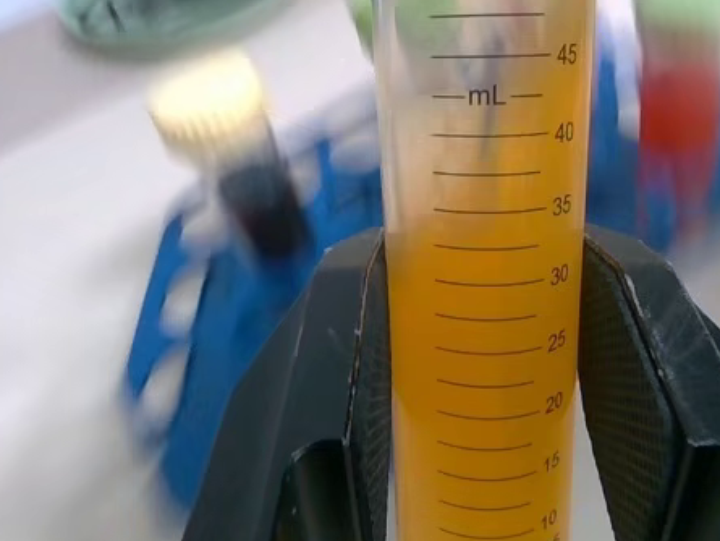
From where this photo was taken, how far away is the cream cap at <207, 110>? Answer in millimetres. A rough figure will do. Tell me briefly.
181 millimetres.
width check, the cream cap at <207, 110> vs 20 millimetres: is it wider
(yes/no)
Yes.
